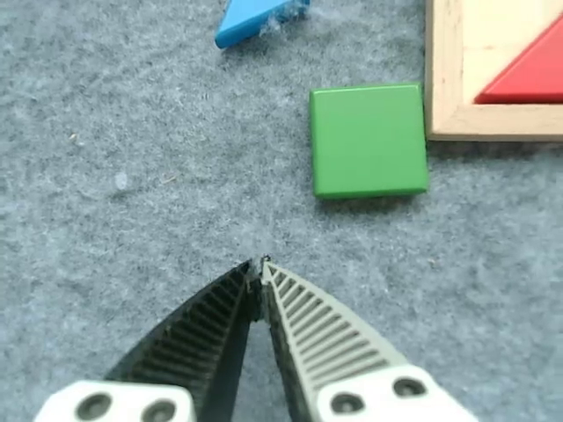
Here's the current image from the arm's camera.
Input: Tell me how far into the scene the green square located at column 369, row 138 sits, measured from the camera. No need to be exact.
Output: The camera is 5 in from the green square located at column 369, row 138.
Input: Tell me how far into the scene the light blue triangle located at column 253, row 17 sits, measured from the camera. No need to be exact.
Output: The camera is 5 in from the light blue triangle located at column 253, row 17.
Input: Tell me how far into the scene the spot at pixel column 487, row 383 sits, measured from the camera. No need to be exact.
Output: The camera is 5 in from the spot at pixel column 487, row 383.
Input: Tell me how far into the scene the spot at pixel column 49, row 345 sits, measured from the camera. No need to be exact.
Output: The camera is 5 in from the spot at pixel column 49, row 345.
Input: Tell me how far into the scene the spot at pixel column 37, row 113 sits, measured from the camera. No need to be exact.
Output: The camera is 6 in from the spot at pixel column 37, row 113.
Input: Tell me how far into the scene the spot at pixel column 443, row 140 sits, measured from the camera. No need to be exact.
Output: The camera is 5 in from the spot at pixel column 443, row 140.
